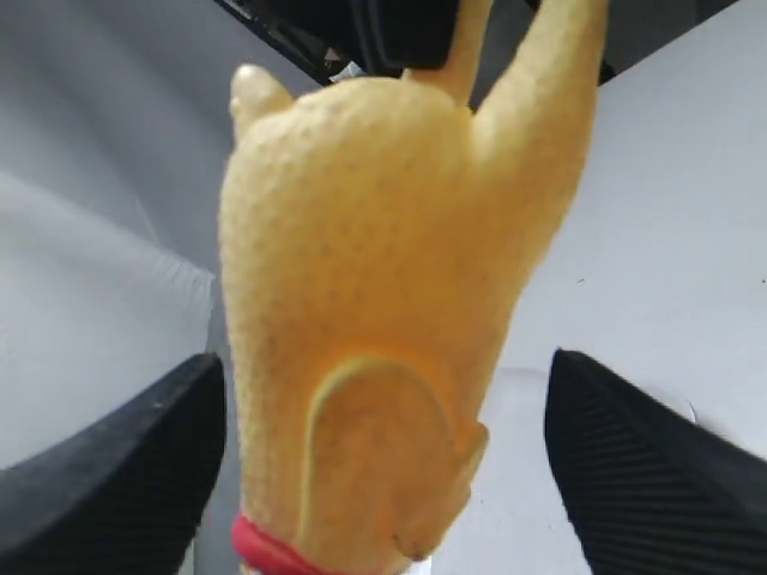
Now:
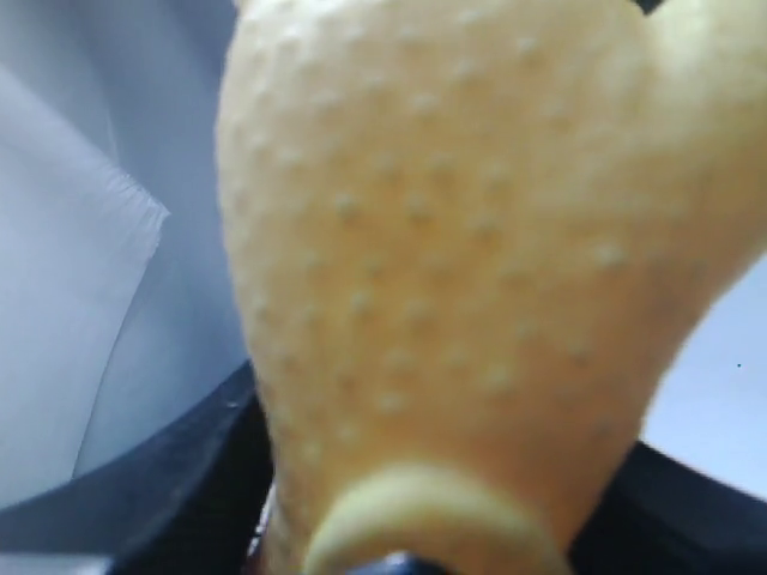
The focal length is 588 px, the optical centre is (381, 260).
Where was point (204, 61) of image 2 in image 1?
[209, 130]
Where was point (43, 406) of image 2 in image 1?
hidden
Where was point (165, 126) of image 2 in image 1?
[191, 198]
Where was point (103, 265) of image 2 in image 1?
[170, 337]
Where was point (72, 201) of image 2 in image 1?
[129, 289]
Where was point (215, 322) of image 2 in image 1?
hidden
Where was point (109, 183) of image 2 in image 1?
[156, 264]
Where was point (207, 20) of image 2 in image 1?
[202, 92]
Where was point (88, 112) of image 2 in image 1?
[121, 206]
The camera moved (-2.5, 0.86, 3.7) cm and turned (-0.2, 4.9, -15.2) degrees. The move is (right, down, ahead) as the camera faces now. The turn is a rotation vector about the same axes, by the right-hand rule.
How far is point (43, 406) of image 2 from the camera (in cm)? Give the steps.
Match in image 1: hidden, so can't triangulate
Depth by eye ≈ 65.1 cm
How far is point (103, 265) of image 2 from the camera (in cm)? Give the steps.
Match in image 1: (170, 337)
Lens distortion: small
Without the rotation = (170, 337) rotated by (0.2, -4.9, 15.2) degrees = (99, 271)
Parallax in y = 271 - 265 = 6 px, too small to triangulate
Depth by eye ≈ 70.2 cm
